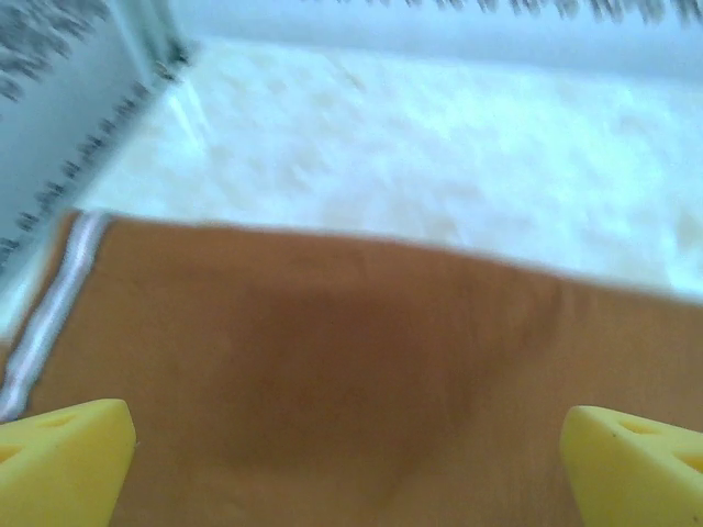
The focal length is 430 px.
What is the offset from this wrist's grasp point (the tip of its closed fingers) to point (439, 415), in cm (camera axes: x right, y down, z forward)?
(4.2, 3.2, 9.8)

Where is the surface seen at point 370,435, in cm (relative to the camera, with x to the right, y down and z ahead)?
(1.2, 7.4, 18.9)

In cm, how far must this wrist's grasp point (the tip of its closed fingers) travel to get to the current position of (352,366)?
11.4

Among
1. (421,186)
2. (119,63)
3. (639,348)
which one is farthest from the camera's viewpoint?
(119,63)

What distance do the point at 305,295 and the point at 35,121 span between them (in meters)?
0.268

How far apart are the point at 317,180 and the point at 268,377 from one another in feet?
0.464

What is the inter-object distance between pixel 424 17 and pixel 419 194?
0.594 feet

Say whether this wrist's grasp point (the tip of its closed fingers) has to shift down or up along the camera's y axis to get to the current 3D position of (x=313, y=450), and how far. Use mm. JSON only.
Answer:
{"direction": "down", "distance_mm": 46}

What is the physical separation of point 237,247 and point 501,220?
16.0cm

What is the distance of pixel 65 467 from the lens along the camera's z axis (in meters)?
0.074

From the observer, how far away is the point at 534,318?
0.696ft

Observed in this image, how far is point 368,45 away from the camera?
382 mm

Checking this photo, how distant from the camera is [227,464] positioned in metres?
0.186

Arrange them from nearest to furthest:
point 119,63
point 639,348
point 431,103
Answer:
point 639,348, point 431,103, point 119,63

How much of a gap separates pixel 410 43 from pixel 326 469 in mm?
346

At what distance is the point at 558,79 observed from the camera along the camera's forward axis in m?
0.343

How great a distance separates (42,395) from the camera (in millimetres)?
207

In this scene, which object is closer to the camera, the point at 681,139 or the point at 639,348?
the point at 639,348

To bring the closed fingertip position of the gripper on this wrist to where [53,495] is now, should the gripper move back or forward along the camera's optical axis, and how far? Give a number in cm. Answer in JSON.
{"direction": "back", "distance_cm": 2.3}

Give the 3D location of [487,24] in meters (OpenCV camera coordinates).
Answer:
(0.117, -0.199, 0.351)

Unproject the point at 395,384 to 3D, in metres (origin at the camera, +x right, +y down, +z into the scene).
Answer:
(0.024, 0.055, 0.201)

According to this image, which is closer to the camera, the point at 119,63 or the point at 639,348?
the point at 639,348

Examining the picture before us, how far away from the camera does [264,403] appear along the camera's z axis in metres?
0.200

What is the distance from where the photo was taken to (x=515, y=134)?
0.309 m

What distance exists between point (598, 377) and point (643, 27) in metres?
0.291

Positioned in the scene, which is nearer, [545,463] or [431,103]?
[545,463]

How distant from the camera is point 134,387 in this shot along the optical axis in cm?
20.7
